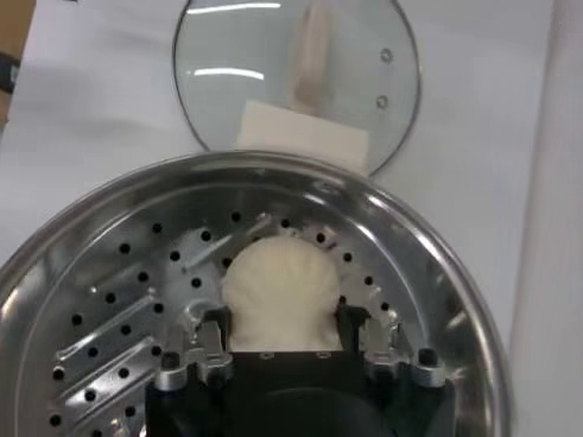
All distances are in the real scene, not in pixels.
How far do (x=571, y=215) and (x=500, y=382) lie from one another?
304mm

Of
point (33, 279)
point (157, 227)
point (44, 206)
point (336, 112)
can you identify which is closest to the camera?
point (33, 279)

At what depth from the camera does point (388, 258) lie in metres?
0.28

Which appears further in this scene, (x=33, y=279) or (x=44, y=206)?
(x=44, y=206)

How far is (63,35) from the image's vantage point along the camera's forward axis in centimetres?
40.0

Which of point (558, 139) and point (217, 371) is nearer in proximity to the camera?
point (217, 371)

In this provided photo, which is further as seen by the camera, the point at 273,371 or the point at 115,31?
the point at 115,31

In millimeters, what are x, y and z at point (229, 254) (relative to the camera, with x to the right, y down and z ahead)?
(-43, 25, 268)

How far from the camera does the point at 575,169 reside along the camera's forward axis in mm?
454

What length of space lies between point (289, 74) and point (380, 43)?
0.383 feet

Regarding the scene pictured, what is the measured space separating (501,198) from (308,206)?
1.055 ft

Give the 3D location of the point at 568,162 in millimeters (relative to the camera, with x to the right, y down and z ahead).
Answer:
(315, -64, 464)

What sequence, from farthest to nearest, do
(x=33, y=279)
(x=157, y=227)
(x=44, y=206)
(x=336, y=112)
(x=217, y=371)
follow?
1. (x=336, y=112)
2. (x=44, y=206)
3. (x=157, y=227)
4. (x=33, y=279)
5. (x=217, y=371)

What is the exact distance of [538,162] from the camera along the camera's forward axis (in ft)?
1.64

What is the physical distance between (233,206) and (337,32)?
290 millimetres

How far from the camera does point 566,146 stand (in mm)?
470

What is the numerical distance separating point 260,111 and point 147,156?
21.4 cm

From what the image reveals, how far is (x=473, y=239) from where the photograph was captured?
0.48 m

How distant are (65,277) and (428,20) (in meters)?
0.48

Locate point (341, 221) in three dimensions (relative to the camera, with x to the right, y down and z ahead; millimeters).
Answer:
(35, 2, 280)

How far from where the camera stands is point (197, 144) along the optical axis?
1.363 feet

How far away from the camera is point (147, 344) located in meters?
0.25

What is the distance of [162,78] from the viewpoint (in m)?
0.41
